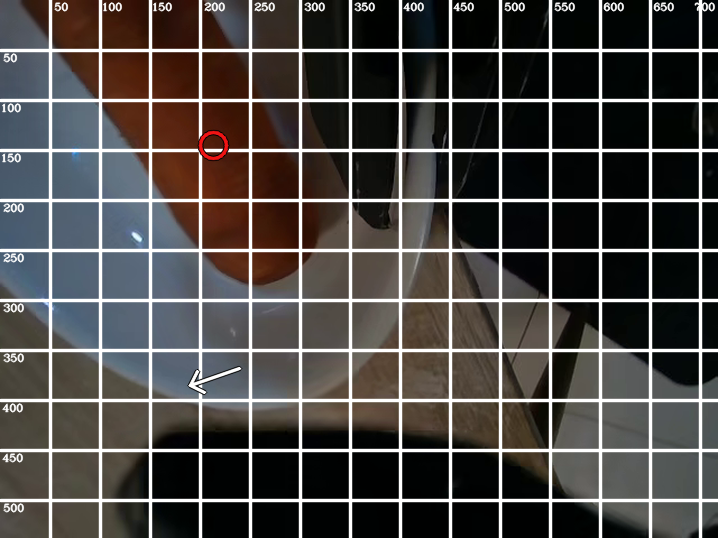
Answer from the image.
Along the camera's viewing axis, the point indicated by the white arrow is 0.135 m out.
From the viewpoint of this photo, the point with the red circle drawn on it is 0.116 m away.
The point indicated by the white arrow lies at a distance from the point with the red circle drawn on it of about 0.071 m.
